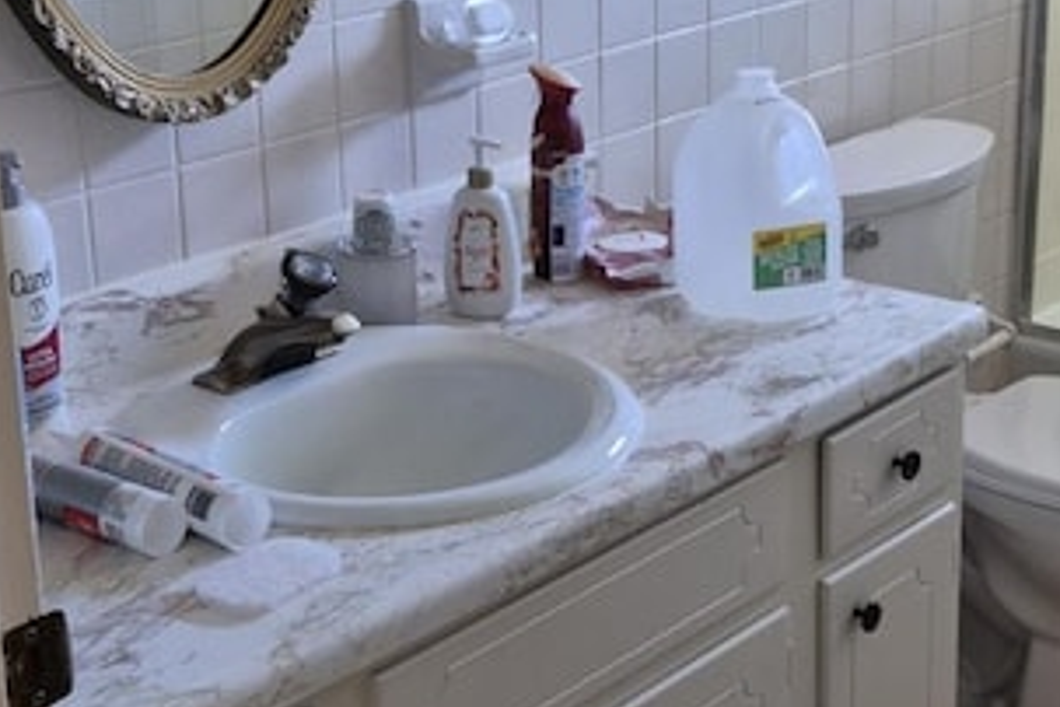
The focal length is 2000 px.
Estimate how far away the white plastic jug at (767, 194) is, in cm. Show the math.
Opposite edges: (756, 69), (756, 320)
True size ~ 26.2 cm
Apparent size = 320 - 69 = 251 px
Distance = focal length * true size / apparent size = 2000 * 26.2 / 251 = 208.8 cm
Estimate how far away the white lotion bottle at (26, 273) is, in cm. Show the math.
Opposite edges: (12, 153), (42, 423)
True size ~ 23.1 cm
Apparent size = sqrt((42 - 12)**2 + (423 - 153)**2) = 272 px
Distance = focal length * true size / apparent size = 2000 * 23.1 / 272 = 169.9 cm
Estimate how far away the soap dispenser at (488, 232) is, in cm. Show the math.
Opposite edges: (484, 144), (483, 321)
True size ~ 17.8 cm
Apparent size = sqrt((484 - 483)**2 + (321 - 144)**2) = 177 px
Distance = focal length * true size / apparent size = 2000 * 17.8 / 177 = 201.1 cm
